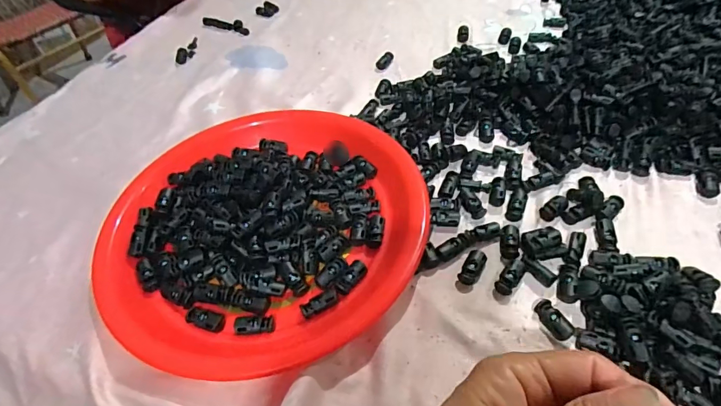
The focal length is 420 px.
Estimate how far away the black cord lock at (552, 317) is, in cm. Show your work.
Endpoints: (537, 302), (569, 338)
Real size ≈ 3.3 cm
Size in the image = √((569 - 537)² + (338 - 302)²) = 48 px
Depth = focal length × real size / size in the image = 420 × 3.3 / 48 = 28.9 cm
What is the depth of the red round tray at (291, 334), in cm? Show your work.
Endpoints: (94, 245), (425, 245)
Real size ≈ 27.6 cm
Size in the image = 425 - 94 = 331 px
Depth = focal length × real size / size in the image = 420 × 27.6 / 331 = 35.0 cm
